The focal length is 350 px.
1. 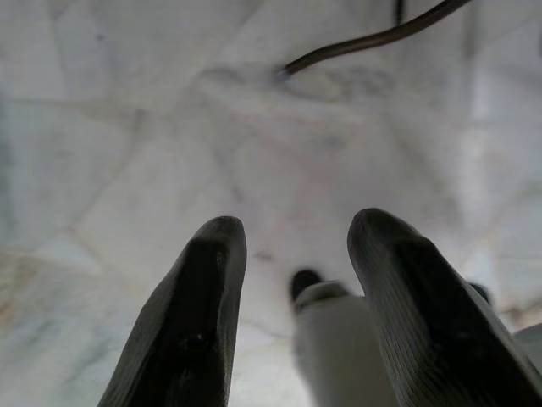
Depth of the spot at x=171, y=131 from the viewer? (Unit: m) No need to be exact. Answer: 0.71
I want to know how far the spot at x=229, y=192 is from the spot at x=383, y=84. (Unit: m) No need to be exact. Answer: 0.37
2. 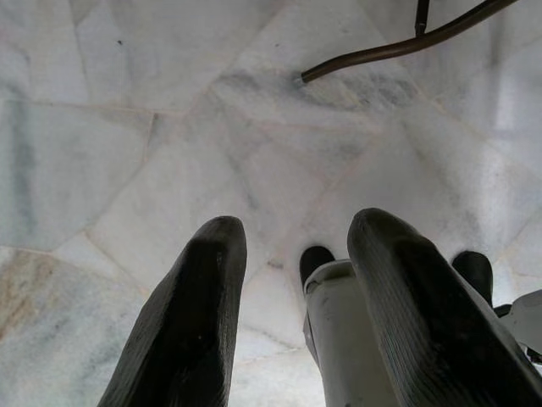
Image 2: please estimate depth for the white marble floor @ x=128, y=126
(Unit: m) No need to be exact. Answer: 0.70
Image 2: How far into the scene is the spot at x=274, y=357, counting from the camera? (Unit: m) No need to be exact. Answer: 0.63
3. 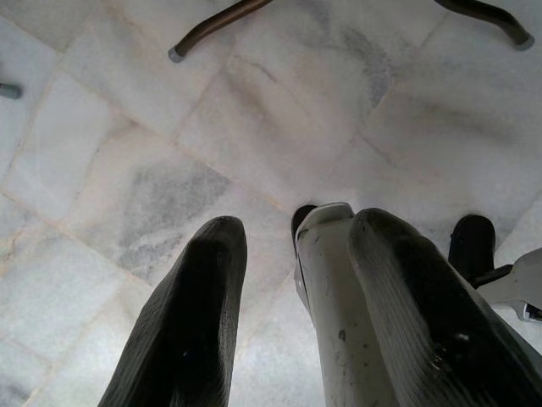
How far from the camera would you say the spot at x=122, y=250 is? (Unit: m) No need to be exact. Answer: 0.66
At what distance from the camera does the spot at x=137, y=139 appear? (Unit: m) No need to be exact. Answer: 0.65
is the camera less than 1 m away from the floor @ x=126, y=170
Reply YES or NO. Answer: YES
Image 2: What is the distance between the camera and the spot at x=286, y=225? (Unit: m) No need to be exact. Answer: 0.65
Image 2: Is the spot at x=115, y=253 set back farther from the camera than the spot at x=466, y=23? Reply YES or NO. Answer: YES
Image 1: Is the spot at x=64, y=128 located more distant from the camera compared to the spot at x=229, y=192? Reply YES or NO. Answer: YES
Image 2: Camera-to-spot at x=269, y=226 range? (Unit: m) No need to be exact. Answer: 0.65
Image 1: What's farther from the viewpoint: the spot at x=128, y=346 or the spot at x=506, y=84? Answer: spot at x=506, y=84
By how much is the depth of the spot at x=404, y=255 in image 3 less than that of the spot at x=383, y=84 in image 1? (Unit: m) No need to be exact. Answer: 0.62
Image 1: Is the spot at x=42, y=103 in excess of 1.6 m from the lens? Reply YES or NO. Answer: NO
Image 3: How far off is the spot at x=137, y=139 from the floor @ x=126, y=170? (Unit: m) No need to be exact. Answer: 0.06
